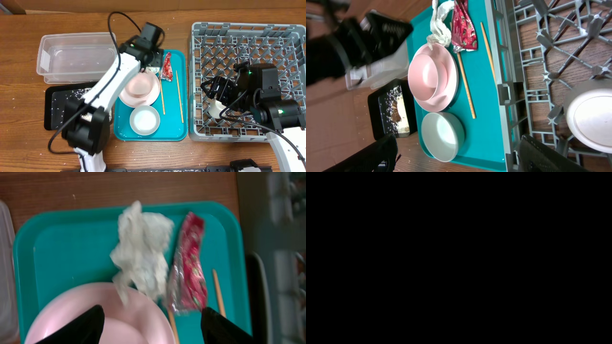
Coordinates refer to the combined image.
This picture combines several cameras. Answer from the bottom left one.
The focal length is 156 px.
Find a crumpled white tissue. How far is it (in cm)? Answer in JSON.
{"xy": [143, 248], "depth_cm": 19.2}
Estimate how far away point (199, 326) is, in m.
0.229
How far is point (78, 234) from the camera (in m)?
0.215
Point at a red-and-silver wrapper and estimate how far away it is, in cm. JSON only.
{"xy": [189, 267], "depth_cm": 20.8}
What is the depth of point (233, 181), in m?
0.246
